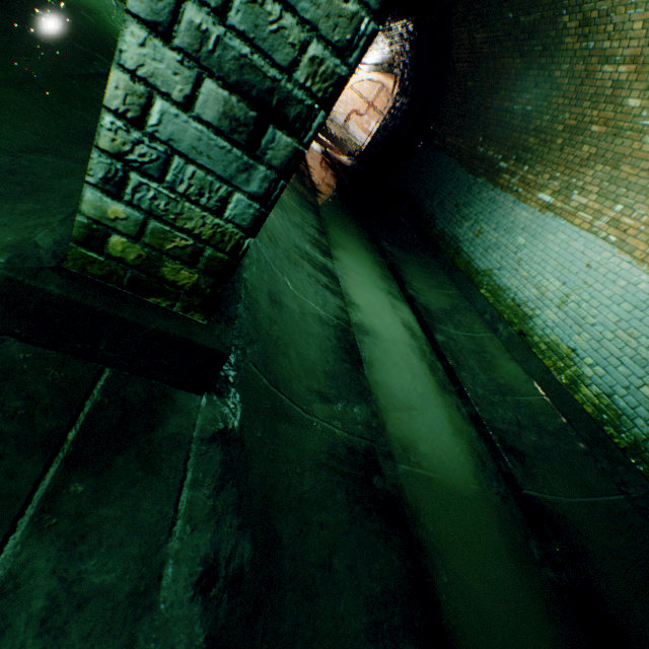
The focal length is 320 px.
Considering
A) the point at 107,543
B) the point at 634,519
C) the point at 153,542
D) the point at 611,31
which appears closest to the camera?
the point at 107,543

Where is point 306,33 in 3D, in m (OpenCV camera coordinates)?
(-0.04, -0.60, 0.67)

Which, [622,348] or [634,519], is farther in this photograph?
[622,348]

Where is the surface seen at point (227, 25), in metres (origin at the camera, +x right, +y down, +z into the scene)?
(-0.19, -0.60, 0.65)

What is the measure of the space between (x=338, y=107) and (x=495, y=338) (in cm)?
2727

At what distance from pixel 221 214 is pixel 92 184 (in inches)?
12.2

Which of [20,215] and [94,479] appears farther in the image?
[20,215]

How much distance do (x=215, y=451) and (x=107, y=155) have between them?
0.88m

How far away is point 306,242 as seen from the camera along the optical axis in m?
4.00

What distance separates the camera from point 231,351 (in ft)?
4.69

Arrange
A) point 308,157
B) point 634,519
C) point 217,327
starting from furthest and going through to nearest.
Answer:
point 308,157, point 634,519, point 217,327

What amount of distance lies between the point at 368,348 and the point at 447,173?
7074 millimetres

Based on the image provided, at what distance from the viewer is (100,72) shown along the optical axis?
4.43m

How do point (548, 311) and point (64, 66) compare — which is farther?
point (548, 311)

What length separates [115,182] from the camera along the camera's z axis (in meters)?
0.81

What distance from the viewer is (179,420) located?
1.06m

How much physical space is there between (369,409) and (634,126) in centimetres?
569

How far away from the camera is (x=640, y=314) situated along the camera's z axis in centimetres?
389

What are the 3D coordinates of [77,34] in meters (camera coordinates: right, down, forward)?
(-3.81, -4.46, 5.00)

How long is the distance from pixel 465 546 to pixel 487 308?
4330 mm

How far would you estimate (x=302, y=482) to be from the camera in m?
1.47

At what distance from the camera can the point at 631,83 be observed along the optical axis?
4.55 meters

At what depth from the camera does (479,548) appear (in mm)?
2201
